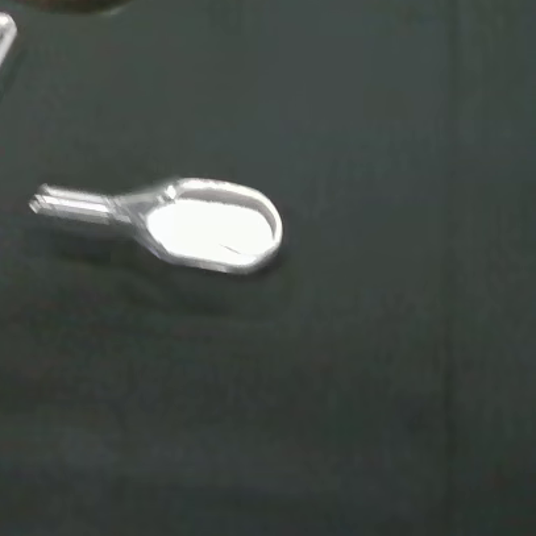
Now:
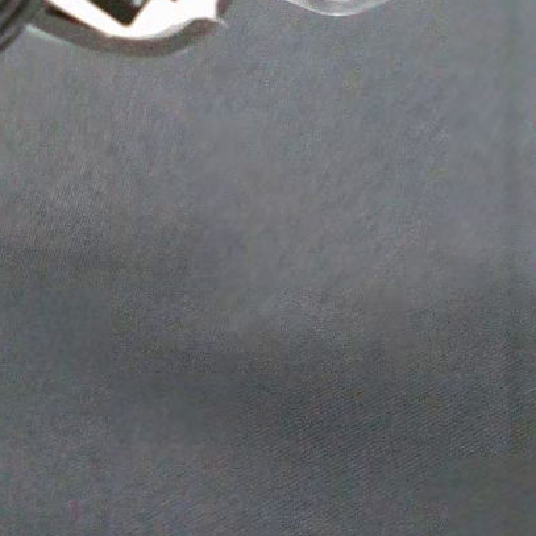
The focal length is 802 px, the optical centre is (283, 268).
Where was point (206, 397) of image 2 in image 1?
[273, 406]
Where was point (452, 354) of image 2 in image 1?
[422, 374]
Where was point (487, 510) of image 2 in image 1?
[444, 465]
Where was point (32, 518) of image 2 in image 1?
[181, 476]
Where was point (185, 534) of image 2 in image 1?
[265, 483]
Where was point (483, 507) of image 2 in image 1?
[441, 464]
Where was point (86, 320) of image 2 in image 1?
[202, 365]
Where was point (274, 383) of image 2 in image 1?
[313, 396]
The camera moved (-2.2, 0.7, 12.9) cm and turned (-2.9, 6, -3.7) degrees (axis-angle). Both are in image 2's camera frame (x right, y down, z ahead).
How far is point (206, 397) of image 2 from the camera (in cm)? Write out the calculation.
In image 1: (273, 406)
Lens distortion: small
With the camera's turn undone = (273, 406) rotated by (2.9, -6, 3.7) degrees = (181, 362)
Parallax in y = 362 - 397 = -35 px
Pixels from centre = 362 - 268 = 94 px
Depth = (focal length * move down - pixels from centre * move ahead) / parallax = (802 * 0.7 - 94 * 12.9) / (-35) = (561.4 - 1212.6) / (-35) = -651.2 / (-35) = 18.6 cm
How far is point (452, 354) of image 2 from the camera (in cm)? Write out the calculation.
In image 1: (422, 374)
Lens distortion: small
With the camera's turn undone = (422, 374) rotated by (2.9, -6, 3.7) degrees = (331, 338)
Parallax in x = 331 - 452 = -121 px
Pixels from centre = 331 - 283 = 48 px
Depth = (focal length * move right - pixels from centre * move ahead) / parallax = (802 * (-2.2) - 48 * 12.9) / (-121) = (-1764.4 - 619.2) / (-121) = -2383.6 / (-121) = 19.7 cm
